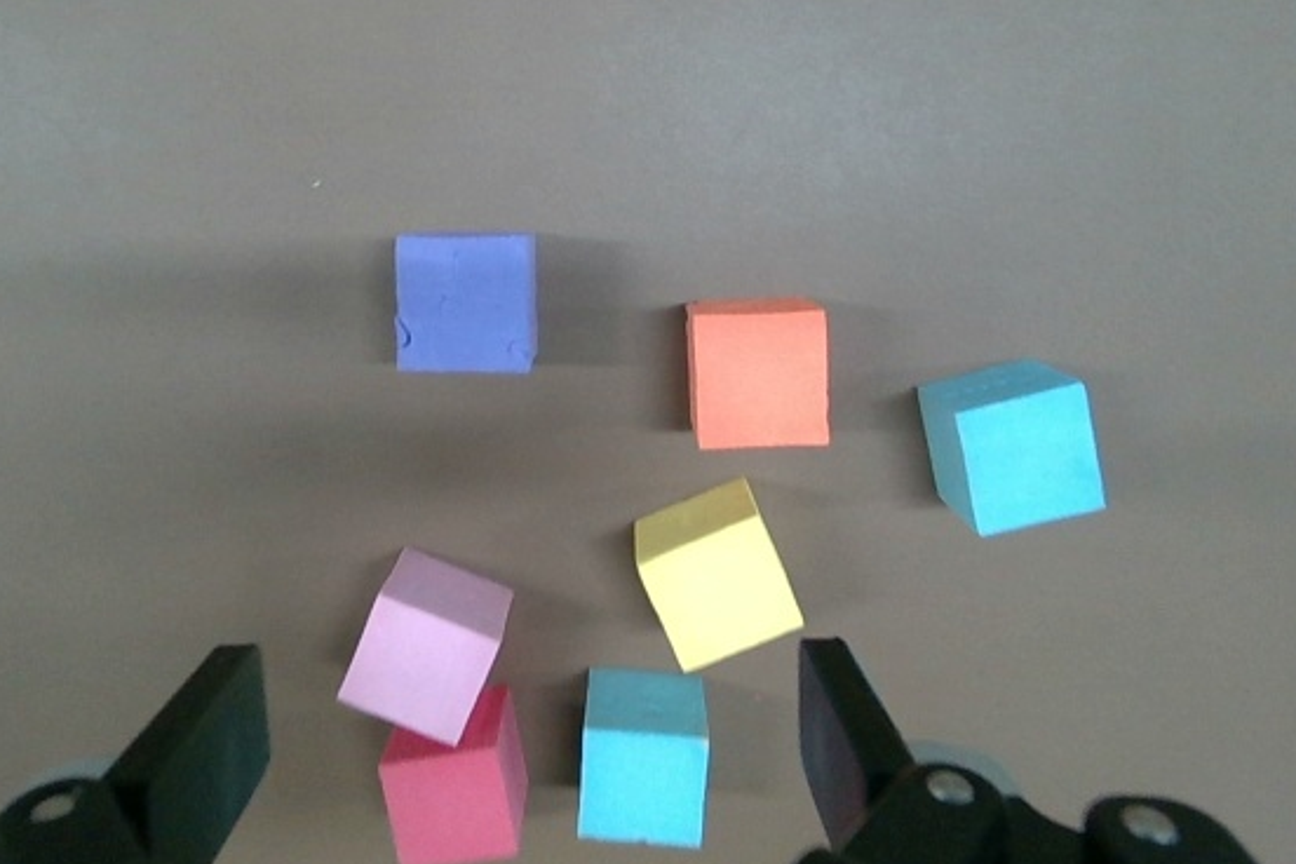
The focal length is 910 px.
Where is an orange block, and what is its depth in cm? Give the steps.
Position in the image: (759, 353)
Edges: (691, 375), (827, 370)
Size in the image = sqrt((827 - 691)^2 + (375 - 370)^2) = 136 px
Real size: about 6.0 cm
Distance from the camera = focal length * real size / size in the image = 910 * 6.0 / 136 = 40.1 cm
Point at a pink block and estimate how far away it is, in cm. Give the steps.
Position in the image: (456, 799)
Edges: (386, 795), (524, 767)
Size in the image = sqrt((524 - 386)^2 + (795 - 767)^2) = 141 px
Real size: about 7.2 cm
Distance from the camera = focal length * real size / size in the image = 910 * 7.2 / 141 = 46.5 cm
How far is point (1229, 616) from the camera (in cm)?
47.4
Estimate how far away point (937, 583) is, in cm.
47.7
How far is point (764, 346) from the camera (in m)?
0.402
